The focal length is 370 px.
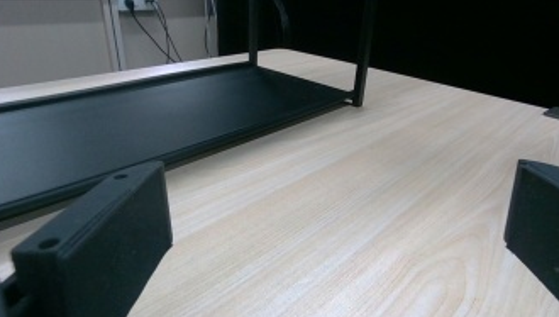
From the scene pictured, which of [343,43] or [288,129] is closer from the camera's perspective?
[288,129]

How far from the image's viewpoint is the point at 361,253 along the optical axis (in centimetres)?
21.9

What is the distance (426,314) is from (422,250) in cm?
5.1

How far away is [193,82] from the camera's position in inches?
20.20

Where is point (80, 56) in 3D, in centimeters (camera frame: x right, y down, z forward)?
(-80.5, -41.5, 153.3)

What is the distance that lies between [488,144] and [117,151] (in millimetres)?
361

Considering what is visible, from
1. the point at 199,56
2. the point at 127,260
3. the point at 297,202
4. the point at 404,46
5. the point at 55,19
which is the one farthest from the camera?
the point at 199,56

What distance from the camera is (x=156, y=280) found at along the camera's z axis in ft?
0.65

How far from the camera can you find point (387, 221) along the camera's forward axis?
0.814 feet

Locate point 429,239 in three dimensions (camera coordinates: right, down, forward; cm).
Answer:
(9.7, 5.2, 23.1)

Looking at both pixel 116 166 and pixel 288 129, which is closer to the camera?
pixel 116 166

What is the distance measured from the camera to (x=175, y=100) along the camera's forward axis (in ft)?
1.45

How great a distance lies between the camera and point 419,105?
47.9 centimetres

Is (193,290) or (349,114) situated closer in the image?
(193,290)

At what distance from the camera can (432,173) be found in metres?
0.31

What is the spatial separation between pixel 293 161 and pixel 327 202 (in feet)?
0.22

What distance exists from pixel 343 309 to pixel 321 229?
0.211 ft

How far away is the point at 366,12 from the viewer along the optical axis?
0.41 m

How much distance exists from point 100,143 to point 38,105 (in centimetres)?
13.3

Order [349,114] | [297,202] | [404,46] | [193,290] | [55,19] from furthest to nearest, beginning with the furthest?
1. [55,19]
2. [404,46]
3. [349,114]
4. [297,202]
5. [193,290]

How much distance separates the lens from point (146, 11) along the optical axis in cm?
165.0

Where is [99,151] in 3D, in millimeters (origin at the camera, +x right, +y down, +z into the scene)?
(-152, -6, 323)

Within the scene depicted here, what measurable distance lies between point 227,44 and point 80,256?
1.58 m
